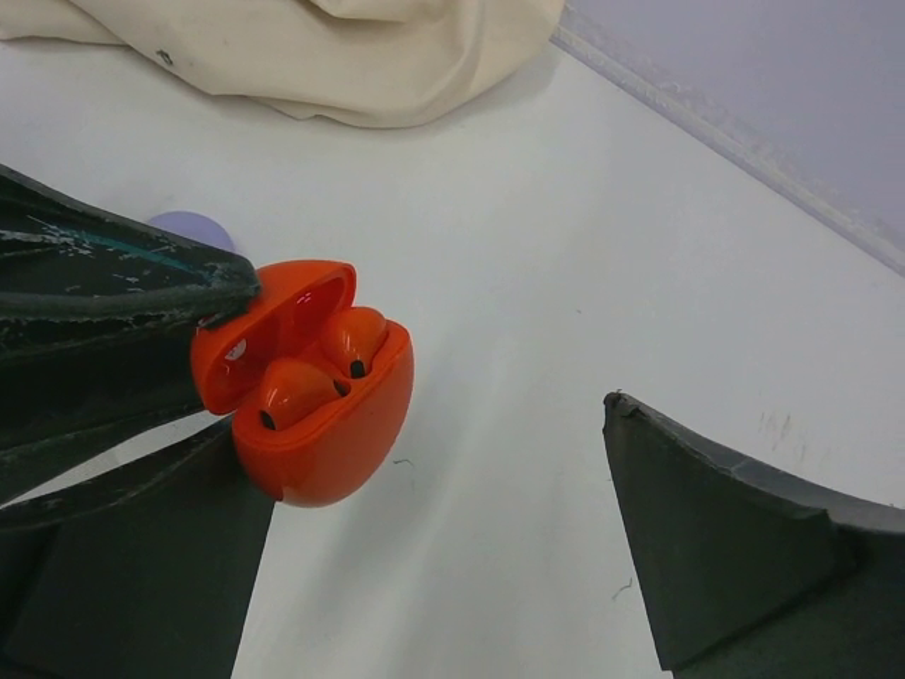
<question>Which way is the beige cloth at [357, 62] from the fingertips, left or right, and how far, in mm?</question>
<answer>It's 57 mm left.</answer>
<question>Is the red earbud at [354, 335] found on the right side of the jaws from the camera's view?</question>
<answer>no</answer>
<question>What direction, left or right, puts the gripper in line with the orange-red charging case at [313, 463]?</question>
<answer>Left, as far as I can tell.</answer>
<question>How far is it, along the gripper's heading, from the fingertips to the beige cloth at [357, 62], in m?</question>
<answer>0.275 m forward.</answer>
